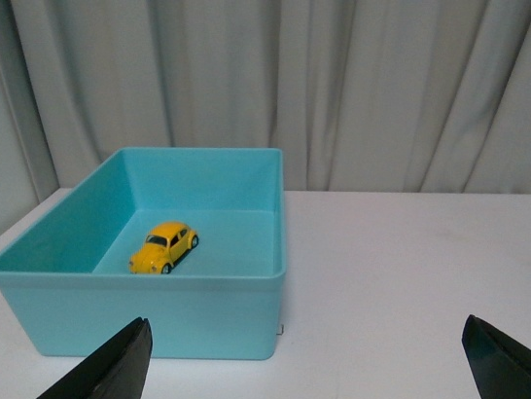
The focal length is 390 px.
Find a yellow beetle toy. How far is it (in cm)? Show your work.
Position in the image: (164, 248)
Opposite edges: (147, 236), (175, 263)
Size in pixels = √((175 - 147)² + (263 - 236)²) = 39 px
Actual size ≈ 4.6 cm
Distance = focal length × actual size / size in pixels = 390 × 4.6 / 39 = 46.0 cm
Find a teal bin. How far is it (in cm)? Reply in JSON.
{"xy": [199, 315], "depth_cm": 32.3}
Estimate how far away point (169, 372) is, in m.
0.357
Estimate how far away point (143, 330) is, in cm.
9.6
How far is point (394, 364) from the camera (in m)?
0.375
